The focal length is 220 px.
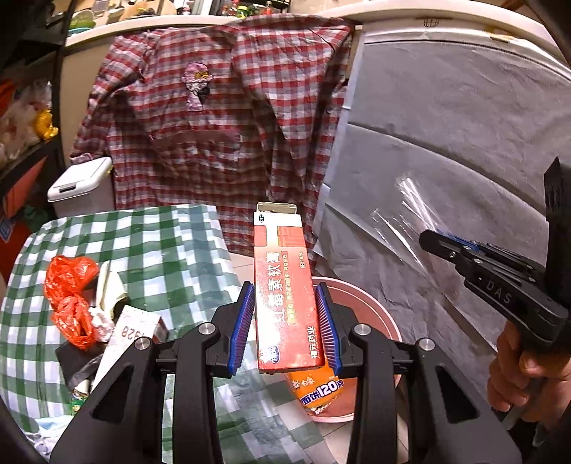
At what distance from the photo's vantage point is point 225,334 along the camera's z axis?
0.08m

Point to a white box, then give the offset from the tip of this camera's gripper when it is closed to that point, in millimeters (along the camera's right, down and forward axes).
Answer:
(129, 336), offset (-158, 69, 30)

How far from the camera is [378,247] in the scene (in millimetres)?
393

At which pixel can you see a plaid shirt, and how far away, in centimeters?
[221,125], 54.7 centimeters

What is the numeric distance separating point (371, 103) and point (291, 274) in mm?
389

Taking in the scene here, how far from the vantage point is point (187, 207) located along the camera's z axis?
0.43m

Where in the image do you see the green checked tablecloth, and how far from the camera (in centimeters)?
(161, 250), 31.7 centimeters

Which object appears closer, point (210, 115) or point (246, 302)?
point (246, 302)

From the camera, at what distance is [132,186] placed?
2.063 ft

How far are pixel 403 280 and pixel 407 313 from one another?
2.52 inches

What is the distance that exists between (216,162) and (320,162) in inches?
12.05

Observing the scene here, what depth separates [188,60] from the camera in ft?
1.46

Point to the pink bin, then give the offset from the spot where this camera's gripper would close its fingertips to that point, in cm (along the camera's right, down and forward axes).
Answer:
[375,314], offset (16.1, 11.3, 22.3)

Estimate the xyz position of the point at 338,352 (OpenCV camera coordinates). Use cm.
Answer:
(1.9, 4.4, 7.1)

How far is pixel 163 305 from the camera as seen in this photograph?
242mm

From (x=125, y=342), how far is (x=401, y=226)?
1.382ft

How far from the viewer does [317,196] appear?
0.55 m

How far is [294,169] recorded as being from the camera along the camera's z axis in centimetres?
51.7

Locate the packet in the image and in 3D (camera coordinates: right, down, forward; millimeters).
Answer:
(318, 389), at (61, 299, 337)

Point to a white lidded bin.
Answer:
(80,189)

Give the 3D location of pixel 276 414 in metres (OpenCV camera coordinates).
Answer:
(-0.009, 0.183, 0.164)

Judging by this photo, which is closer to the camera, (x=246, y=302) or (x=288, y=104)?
(x=246, y=302)
